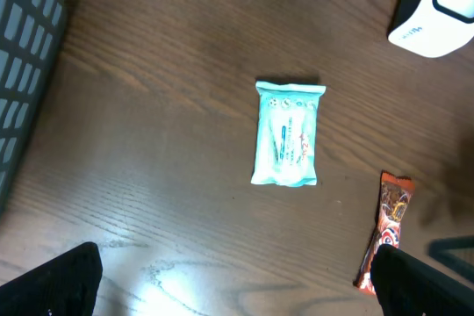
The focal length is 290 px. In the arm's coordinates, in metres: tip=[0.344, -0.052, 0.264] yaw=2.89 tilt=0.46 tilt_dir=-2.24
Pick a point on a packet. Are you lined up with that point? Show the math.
Packet: pixel (283, 165)
Spot straight below the gripper: (190, 176)
Error right in the picture ≈ 0.114 m
Error up in the picture ≈ 0.016 m
Picture right, in the arm's axes = (cos(yaw), sin(yaw)) = (cos(2.89), sin(2.89)) = (-0.969, 0.249)
Picture up, in the arm's axes = (-sin(yaw), cos(yaw)) = (-0.249, -0.969)
Move = error right · picture right + error up · picture up = 0.114 · (-0.969, 0.249) + 0.016 · (-0.249, -0.969) = (-0.114, 0.013) m
Goal = tip + move = (0.344, -0.052) + (-0.114, 0.013) = (0.230, -0.039) m
Length of the move = √((-0.114)² + 0.013²) = 0.115 m
Lined up (within 0.02 m)? 0.115 ≥ 0.02, so no
